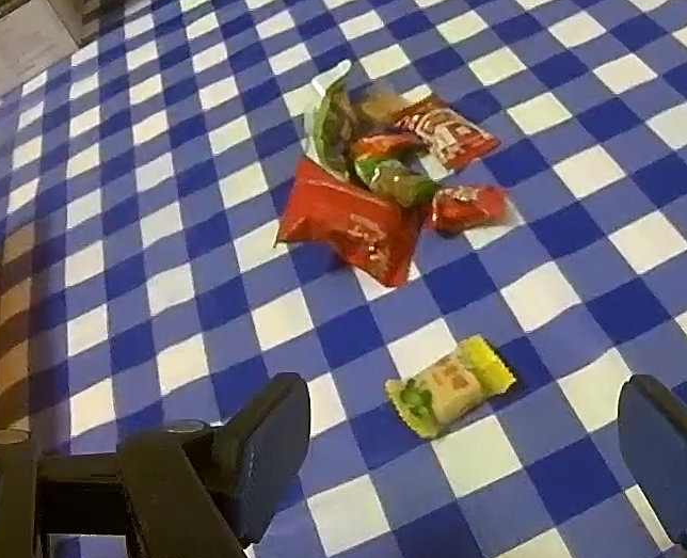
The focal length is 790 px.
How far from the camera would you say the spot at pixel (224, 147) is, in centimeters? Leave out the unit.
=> 49.2
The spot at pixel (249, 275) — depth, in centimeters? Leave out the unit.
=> 40.8
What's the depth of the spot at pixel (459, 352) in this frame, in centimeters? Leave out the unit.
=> 32.0
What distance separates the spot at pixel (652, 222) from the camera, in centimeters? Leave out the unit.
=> 33.7
